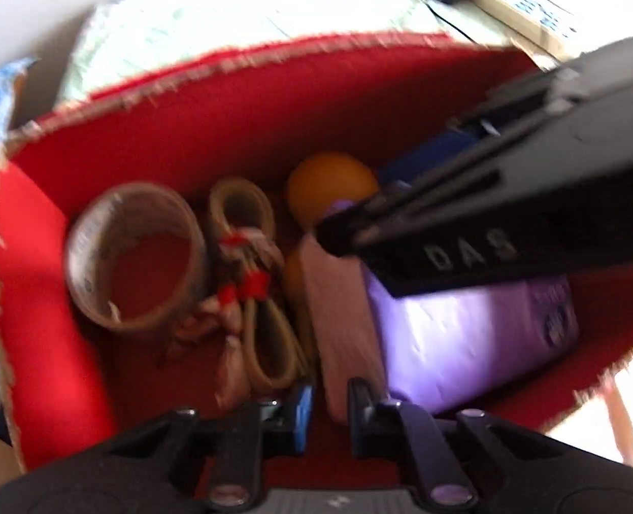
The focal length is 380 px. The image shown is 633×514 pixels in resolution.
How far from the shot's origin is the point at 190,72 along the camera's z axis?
0.14m

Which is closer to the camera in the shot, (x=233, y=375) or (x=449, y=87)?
(x=233, y=375)

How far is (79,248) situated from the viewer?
7.17 inches

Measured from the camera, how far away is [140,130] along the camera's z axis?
16.1cm

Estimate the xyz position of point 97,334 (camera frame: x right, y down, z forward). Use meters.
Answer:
(-0.128, 0.042, 0.191)

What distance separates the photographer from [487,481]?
63mm

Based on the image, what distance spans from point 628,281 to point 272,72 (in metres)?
0.21

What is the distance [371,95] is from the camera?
0.20 meters

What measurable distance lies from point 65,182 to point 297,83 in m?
0.13

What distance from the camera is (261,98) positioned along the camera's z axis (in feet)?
0.57

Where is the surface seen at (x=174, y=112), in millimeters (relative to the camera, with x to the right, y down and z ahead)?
(-67, -68, 160)

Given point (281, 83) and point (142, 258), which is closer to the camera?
point (281, 83)

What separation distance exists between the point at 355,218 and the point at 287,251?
4.81 inches

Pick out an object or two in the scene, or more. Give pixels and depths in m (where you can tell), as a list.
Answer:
- red cardboard box (46, 311): 0.140 m
- knotted rope toy (249, 300)
- purple pack (473, 330)
- tape roll (137, 259): 0.228 m
- orange ball (330, 178): 0.215 m

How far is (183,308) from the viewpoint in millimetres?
180

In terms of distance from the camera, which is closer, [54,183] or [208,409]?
[54,183]

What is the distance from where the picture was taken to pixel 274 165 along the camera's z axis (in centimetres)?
23.4
